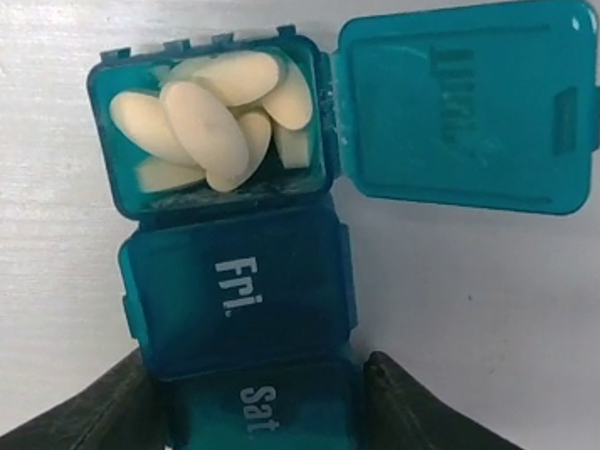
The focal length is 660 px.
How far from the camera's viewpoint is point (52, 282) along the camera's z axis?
0.464ft

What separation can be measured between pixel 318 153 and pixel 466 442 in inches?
2.07

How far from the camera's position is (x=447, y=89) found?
0.318 ft

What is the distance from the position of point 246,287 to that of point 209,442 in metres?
0.03

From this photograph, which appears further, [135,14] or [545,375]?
[545,375]

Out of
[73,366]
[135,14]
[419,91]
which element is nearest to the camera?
[419,91]

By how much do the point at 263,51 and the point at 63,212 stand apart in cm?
5.7

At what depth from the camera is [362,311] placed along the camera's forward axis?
14.5 centimetres

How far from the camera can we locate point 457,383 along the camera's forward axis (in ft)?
0.49

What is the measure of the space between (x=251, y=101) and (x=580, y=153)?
0.167 feet

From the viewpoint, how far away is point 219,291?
0.12 meters

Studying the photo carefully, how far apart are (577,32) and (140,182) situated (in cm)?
7.1

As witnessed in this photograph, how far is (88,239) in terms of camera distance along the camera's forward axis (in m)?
0.14

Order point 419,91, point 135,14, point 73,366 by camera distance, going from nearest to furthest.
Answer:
point 419,91, point 135,14, point 73,366

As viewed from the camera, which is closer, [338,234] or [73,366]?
[338,234]

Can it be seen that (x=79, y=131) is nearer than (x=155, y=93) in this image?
No

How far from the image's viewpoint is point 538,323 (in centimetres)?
14.6

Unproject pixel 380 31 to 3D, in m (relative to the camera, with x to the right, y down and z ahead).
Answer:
(0.012, -0.029, 0.103)

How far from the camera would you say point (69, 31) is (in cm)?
12.5

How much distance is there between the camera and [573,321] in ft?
0.48

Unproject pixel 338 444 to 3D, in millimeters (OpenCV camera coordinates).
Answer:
(8, 43, 127)

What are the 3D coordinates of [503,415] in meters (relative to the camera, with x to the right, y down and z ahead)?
(0.048, 0.045, 0.154)

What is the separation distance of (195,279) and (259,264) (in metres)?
0.01
